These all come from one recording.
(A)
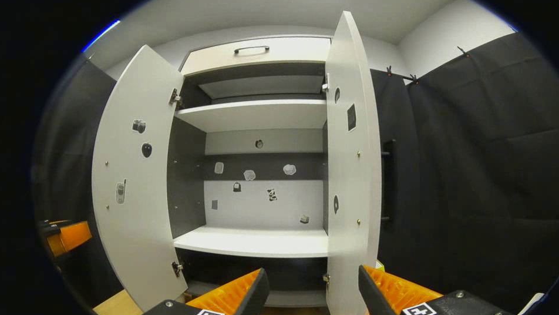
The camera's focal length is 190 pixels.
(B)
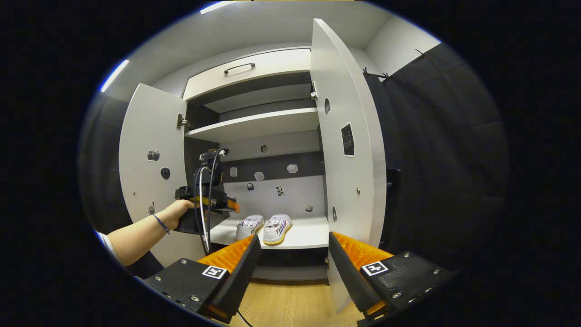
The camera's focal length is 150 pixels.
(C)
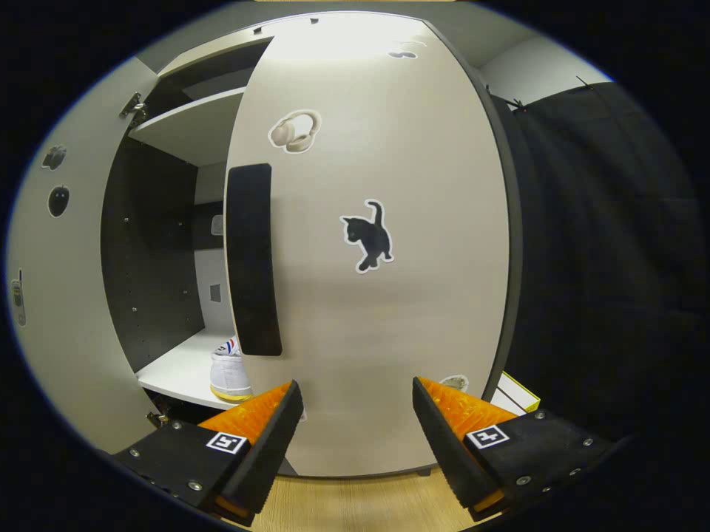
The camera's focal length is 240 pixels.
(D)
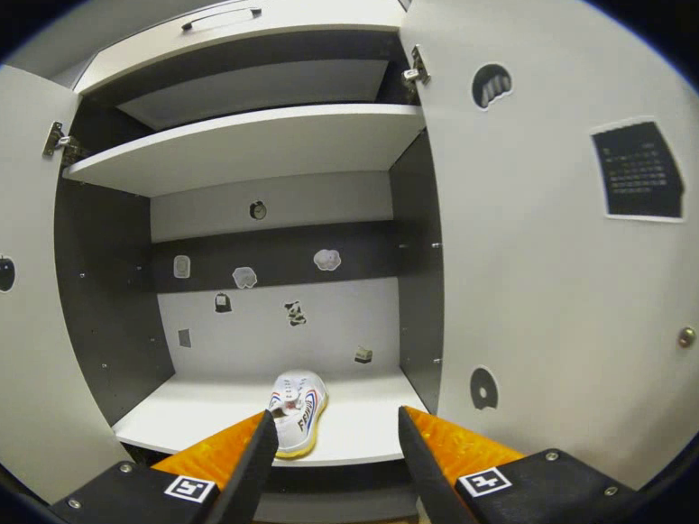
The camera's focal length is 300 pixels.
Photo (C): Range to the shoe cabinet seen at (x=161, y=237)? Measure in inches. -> 15.0 inches.
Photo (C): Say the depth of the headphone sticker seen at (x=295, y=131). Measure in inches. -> 6.9 inches.
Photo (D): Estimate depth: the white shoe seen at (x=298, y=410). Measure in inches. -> 13.7 inches.
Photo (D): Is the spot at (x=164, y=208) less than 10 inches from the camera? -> Nope.
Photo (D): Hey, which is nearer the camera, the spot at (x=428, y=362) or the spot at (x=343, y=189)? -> The spot at (x=428, y=362).
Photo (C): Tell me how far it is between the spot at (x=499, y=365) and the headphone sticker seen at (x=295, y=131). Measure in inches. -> 13.9 inches.
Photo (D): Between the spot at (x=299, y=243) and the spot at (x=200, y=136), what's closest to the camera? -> The spot at (x=200, y=136).
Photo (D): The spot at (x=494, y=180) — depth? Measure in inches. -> 7.1 inches.
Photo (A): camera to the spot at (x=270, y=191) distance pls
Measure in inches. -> 31.5 inches.
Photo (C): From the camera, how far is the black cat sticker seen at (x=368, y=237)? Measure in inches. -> 7.6 inches.
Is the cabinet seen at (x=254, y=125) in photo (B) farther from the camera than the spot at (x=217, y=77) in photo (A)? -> Nope.
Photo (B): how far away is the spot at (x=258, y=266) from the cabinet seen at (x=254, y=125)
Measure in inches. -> 27.8 inches.
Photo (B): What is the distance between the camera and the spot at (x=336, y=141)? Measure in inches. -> 10.2 inches.
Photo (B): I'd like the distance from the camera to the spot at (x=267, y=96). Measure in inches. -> 23.6 inches.
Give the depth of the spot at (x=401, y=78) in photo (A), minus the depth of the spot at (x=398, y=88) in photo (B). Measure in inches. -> 13.8 inches.
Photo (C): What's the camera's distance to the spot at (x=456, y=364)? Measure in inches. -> 8.4 inches.
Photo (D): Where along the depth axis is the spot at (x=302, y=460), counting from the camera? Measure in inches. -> 11.5 inches.
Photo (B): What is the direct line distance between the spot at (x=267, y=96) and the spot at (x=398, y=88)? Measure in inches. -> 40.0 inches.
